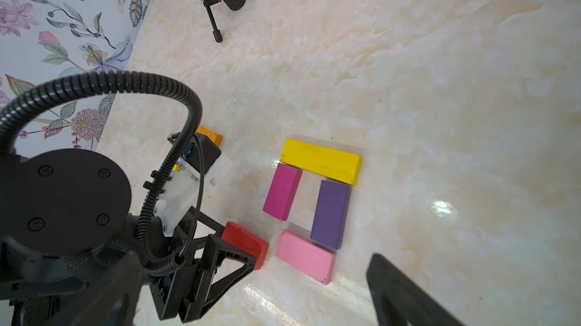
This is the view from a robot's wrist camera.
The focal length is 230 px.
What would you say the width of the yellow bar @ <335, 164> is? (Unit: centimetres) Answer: 3.0
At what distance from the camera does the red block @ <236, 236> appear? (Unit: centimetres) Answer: 29.3
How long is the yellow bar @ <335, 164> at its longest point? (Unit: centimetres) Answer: 9.2
